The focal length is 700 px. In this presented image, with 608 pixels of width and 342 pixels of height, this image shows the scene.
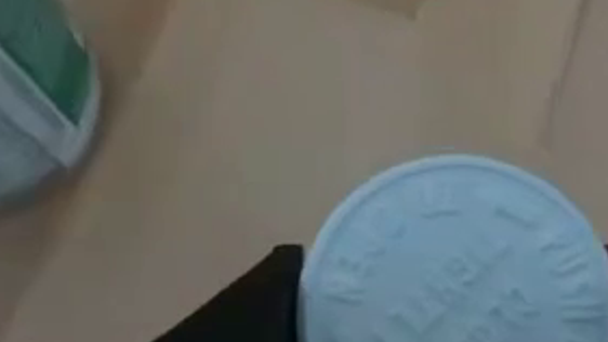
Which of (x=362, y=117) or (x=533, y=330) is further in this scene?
(x=362, y=117)

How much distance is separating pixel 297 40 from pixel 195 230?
6.2 centimetres

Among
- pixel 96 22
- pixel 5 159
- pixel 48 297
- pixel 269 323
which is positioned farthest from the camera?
pixel 96 22

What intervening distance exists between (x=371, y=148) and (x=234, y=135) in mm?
38

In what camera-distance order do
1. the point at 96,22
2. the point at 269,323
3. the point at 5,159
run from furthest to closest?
the point at 96,22 → the point at 5,159 → the point at 269,323

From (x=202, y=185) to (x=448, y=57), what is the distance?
8.0 cm

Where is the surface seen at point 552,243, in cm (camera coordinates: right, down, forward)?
(3.4, 1.0, 9.2)

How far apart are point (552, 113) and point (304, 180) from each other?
7.5cm

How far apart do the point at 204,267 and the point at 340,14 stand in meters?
0.083

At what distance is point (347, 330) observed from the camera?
0.298 feet

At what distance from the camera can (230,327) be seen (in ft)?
0.253

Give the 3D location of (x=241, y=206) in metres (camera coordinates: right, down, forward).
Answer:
(-0.016, 0.009, 0.191)

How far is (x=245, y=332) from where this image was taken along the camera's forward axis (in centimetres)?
7.7

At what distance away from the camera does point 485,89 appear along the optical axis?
0.657 feet

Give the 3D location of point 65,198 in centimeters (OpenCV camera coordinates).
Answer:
(-6.2, 0.7, 19.2)

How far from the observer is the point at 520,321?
0.292ft

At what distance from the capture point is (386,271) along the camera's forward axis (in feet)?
0.303

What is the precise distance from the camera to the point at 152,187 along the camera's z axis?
0.193 meters

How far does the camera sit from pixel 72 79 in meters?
0.171

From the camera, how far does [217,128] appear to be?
7.77 inches

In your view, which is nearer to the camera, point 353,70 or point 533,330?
point 533,330
